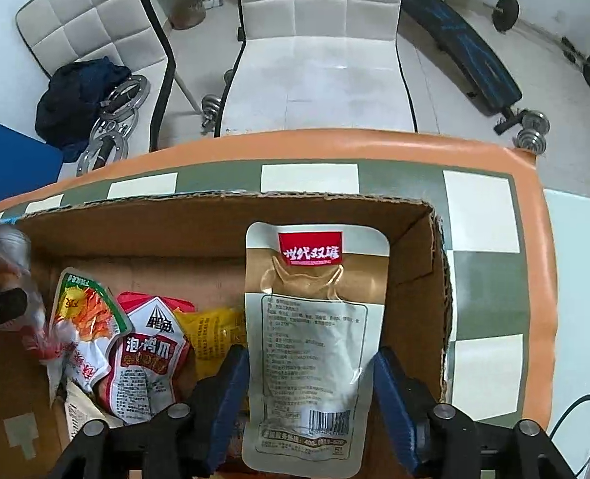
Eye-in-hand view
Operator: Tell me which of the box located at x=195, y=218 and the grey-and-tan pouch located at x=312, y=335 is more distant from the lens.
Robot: box
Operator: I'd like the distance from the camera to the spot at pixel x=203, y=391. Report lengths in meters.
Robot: 0.084
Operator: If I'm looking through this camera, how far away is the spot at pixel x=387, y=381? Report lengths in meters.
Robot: 0.092
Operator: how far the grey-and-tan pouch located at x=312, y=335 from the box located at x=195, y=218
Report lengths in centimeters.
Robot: 8.0
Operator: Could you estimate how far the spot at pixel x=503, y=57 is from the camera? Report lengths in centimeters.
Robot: 115.4
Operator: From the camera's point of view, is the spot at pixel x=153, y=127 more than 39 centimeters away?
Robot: yep
